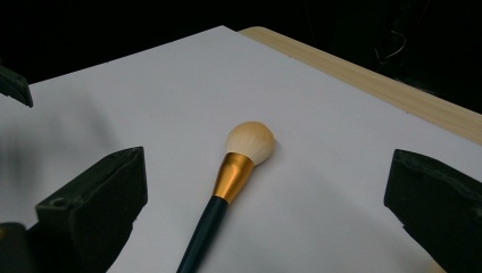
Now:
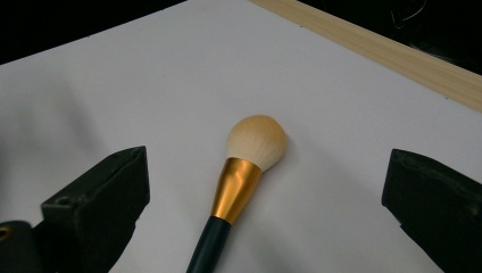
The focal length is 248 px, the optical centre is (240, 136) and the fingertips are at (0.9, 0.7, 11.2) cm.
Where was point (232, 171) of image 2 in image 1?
[230, 162]
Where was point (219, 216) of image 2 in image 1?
[219, 195]
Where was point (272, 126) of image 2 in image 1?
[262, 129]
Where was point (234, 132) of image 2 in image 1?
[232, 134]
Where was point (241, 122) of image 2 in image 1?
[238, 126]
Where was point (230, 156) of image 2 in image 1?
[228, 152]
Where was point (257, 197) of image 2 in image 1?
[250, 186]
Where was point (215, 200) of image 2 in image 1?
[216, 184]
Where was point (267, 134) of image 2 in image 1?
[258, 135]
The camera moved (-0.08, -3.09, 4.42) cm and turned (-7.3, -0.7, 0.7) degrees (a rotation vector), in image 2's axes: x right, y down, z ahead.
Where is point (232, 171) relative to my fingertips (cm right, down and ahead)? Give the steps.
In image 1: (230, 162)
Lens distortion: small
With the camera's turn undone = (230, 162) rotated by (7.3, 0.7, -0.7) degrees = (233, 130)
Shift in y = 130 − 171 = -41 px
Pixels from centre = 130 − 136 = -6 px
Depth = (focal length × move down − pixels from centre × move ahead) ÷ shift = (248 × (-3.09) − (-6) × 4.42) ÷ (-41) = (-766.32 − (-26.52)) ÷ (-41) = -739.8 ÷ (-41) = 18.0 cm
Right of the camera = (x − centre x) × depth ÷ focal length = (232 − 240) × 18.0 ÷ 248 = -0.6 cm
Down from the camera = (y − centre y) × depth ÷ focal length = (171 − 136) × 18.0 ÷ 248 = 2.5 cm
Offset = (right, down, depth) − fingertips = (-0.6, 2.5, 18.0) − (0.9, 0.7, 11.2) = (-1.5, 1.8, 6.8) cm
Is that point where the fingertips would close? no
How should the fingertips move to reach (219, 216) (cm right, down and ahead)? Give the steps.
In image 1: (219, 195)
Lens distortion: small
With the camera's turn undone = (219, 195) rotated by (7.3, 0.7, -0.7) degrees = (223, 163)
Shift in y = 163 − 216 = -53 px
Pixels from centre = 163 − 136 = 27 px
Depth = (focal length × move down − pixels from centre × move ahead) ÷ shift = (248 × (-3.09) − 27 × 4.42) ÷ (-53) = (-766.32 − 119.34) ÷ (-53) = -885.66 ÷ (-53) = 16.7 cm
Right of the camera = (x − centre x) × depth ÷ focal length = (219 − 240) × 16.7 ÷ 248 = -1.4 cm
Down from the camera = (y − centre y) × depth ÷ focal length = (216 − 136) × 16.7 ÷ 248 = 5.4 cm
Offset = (right, down, depth) − fingertips = (-1.4, 5.4, 16.7) − (0.9, 0.7, 11.2) = (-2.3, 4.7, 5.5) cm
Is that point where the fingertips would close? no
